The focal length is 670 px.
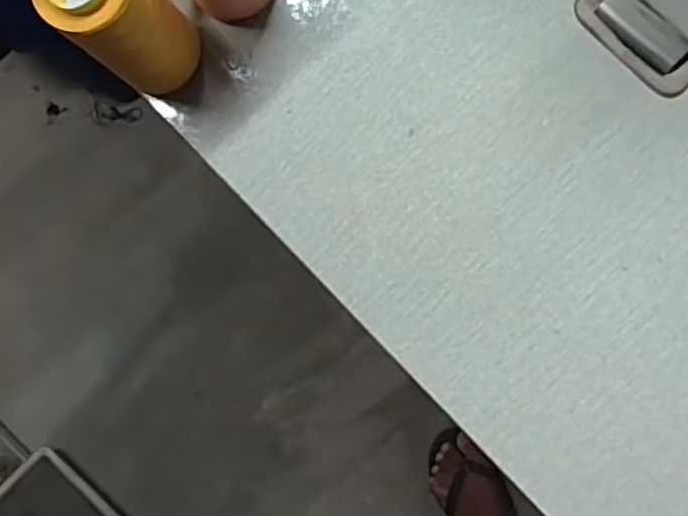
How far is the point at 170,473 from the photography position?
114.6 cm

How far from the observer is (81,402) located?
114.4 cm

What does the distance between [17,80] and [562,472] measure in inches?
42.64

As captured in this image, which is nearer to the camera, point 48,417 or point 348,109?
point 348,109

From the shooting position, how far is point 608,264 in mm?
380

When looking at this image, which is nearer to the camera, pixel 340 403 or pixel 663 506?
pixel 663 506

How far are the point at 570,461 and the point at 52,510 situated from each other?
2.856 ft

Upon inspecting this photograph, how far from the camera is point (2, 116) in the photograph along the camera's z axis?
44.64 inches

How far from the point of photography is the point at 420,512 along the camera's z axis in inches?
43.30

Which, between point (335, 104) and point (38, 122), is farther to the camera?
point (38, 122)

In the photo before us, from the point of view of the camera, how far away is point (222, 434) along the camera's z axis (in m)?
1.148

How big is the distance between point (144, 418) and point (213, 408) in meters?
0.117

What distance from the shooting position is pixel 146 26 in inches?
12.89

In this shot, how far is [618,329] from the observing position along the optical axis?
38.0 cm

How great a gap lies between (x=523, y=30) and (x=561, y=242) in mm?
125

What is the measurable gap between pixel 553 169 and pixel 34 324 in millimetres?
987

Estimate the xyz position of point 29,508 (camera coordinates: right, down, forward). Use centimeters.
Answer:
(-44.7, 35.5, 98.6)

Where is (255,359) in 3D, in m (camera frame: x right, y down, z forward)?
(-0.148, 0.168, 1.141)

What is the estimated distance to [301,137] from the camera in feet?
1.292

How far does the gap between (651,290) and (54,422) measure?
1.024 metres

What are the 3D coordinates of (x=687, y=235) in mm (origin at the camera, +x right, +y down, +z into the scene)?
(193, -13, 377)
